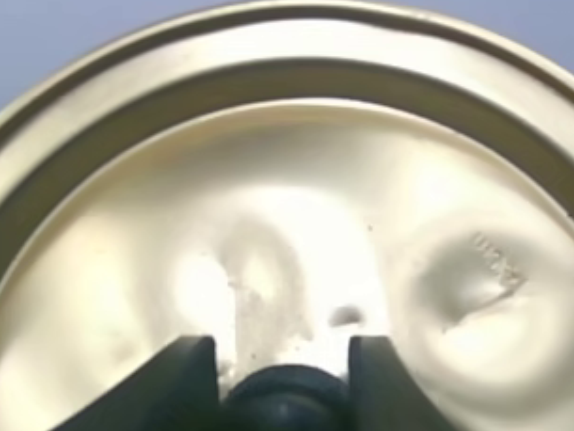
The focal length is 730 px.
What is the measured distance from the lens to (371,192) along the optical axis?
0.464 feet

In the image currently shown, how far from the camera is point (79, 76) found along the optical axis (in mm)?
145

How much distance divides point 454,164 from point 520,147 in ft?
0.04

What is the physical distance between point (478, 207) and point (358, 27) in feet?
0.14

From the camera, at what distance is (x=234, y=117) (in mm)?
147

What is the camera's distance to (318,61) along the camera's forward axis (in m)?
0.14

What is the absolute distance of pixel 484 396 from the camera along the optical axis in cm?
13.5

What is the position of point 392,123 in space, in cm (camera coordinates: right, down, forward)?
(2.1, -1.8, 14.3)

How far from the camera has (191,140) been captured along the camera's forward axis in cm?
14.7

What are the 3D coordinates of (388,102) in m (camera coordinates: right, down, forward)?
(0.020, -0.022, 0.142)

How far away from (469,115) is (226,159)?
4.8cm

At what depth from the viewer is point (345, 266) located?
13.9 cm

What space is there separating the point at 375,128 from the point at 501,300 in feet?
0.14

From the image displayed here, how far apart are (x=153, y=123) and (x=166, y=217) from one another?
1.9 centimetres

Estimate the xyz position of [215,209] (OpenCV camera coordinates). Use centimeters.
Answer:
(-1.4, -0.1, 14.4)

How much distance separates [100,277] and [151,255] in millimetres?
11

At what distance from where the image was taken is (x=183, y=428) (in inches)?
4.08

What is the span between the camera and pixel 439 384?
0.14m
